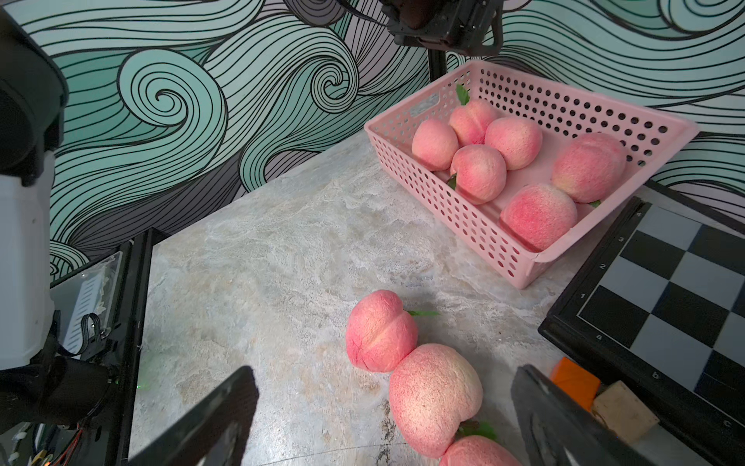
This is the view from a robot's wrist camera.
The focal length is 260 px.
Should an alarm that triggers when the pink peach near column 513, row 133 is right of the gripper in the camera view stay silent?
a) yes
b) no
b
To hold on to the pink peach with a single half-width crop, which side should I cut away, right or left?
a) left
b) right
a
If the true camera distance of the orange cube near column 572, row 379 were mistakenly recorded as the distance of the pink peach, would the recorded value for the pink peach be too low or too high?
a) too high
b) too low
b
